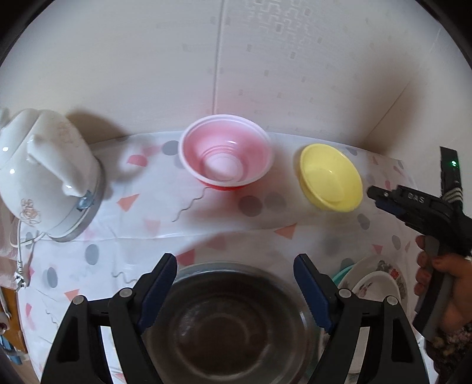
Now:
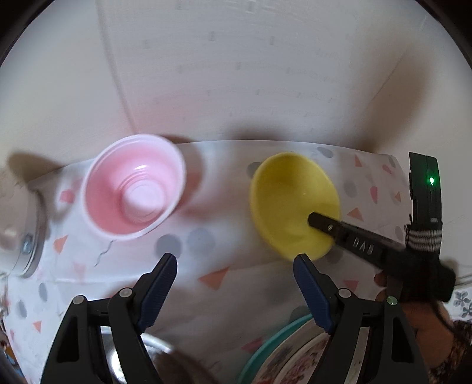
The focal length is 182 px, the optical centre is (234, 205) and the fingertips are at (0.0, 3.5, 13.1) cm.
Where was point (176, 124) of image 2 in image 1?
[248, 115]
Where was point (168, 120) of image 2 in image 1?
[243, 110]
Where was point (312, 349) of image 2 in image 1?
[365, 283]
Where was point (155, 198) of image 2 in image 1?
[235, 169]
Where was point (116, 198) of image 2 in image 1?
[199, 163]
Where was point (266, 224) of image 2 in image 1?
[319, 194]
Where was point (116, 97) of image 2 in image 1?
[210, 82]
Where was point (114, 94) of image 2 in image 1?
[210, 79]
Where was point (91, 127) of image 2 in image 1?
[177, 101]
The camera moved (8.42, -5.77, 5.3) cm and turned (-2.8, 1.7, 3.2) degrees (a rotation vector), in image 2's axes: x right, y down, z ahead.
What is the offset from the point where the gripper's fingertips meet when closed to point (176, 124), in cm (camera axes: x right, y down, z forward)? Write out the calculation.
Same point in image 1: (248, 115)
Lens distortion: too large to triangulate
Estimated depth ≈ 21.2 cm
Right of the camera ≈ -7.6 cm
Down from the camera ≈ -10.6 cm
Offset = (right, down, depth) - fingertips = (-7.6, -10.6, 21.2) - (0.0, 3.5, 13.1) = (-7.6, -14.1, 8.1) cm
Would the fingertips close on that exact spot? no
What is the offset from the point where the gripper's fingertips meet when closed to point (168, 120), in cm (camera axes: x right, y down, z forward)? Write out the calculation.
Same point in image 1: (243, 110)
Lens distortion: too large to triangulate
Estimated depth ≈ 20.1 cm
Right of the camera ≈ -8.4 cm
Down from the camera ≈ -10.9 cm
Offset = (right, down, depth) - fingertips = (-8.4, -10.9, 20.1) - (0.0, 3.5, 13.1) = (-8.4, -14.4, 7.0) cm
Would the fingertips close on that exact spot? no
